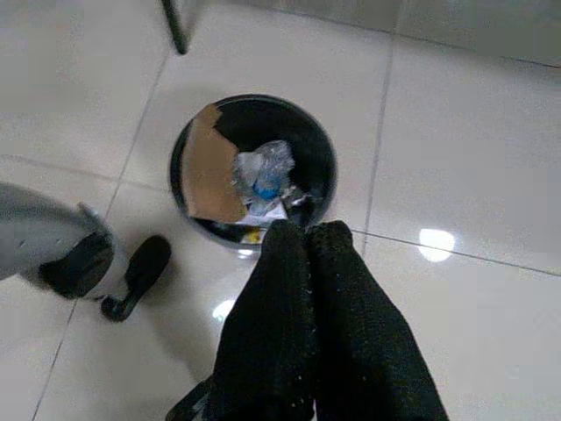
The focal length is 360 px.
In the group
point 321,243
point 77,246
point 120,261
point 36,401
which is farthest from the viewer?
point 36,401

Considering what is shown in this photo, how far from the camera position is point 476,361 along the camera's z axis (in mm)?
693

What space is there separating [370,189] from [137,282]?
511 millimetres

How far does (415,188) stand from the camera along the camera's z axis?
789 mm

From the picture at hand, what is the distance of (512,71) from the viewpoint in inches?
35.39

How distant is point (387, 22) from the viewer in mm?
919

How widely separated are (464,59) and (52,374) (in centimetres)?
115.2

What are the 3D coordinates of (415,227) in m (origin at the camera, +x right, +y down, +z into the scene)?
(0.295, 0.046, 0.763)

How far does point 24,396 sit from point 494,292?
0.932 meters

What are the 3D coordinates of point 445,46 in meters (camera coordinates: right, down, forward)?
(0.430, -0.412, 0.908)

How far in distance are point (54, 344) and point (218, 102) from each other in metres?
0.552

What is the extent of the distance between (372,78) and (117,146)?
61.8 cm

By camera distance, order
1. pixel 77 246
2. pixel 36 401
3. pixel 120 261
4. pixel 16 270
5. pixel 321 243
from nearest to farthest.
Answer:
pixel 321 243 < pixel 16 270 < pixel 77 246 < pixel 120 261 < pixel 36 401

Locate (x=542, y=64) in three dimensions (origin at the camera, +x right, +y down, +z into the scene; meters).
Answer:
(0.677, -0.364, 0.909)

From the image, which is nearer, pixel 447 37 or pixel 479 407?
pixel 479 407

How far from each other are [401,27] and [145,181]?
74.7 cm

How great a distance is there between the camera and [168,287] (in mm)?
707

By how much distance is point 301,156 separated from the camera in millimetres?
634

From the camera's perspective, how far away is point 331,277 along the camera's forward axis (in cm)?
7.0

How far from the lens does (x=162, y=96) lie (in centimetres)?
83.0

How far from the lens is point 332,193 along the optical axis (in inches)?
20.22

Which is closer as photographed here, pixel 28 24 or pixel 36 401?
pixel 36 401

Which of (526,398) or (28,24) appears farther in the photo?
(28,24)
